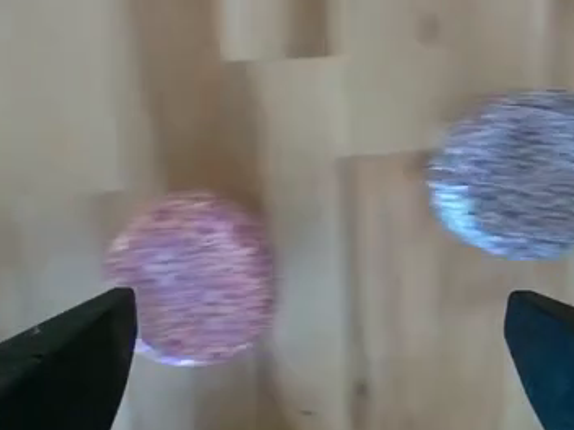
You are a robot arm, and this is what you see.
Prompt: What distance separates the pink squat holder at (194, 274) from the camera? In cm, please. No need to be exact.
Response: 18 centimeters

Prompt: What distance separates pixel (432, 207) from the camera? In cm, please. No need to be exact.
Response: 23 centimeters

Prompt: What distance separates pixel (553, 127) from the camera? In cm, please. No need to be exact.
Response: 19 centimeters

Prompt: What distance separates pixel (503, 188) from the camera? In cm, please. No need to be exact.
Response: 19 centimeters

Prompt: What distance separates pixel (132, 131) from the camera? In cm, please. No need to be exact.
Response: 21 centimeters

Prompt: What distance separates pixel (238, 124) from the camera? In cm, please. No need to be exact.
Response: 22 centimeters

